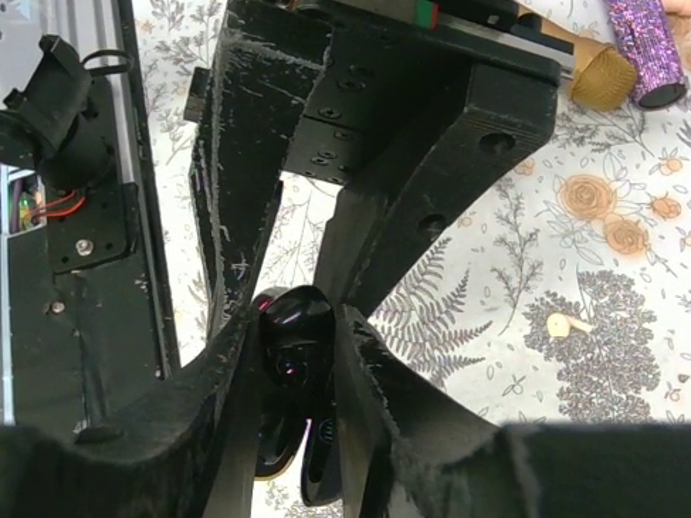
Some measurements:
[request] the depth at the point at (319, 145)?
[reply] ~18.7 centimeters
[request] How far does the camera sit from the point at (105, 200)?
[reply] ~51.8 centimeters
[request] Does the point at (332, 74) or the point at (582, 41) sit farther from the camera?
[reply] The point at (582, 41)
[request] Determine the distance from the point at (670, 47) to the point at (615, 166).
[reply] ~10.1 centimeters
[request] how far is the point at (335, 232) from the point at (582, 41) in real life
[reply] ~37.5 centimeters
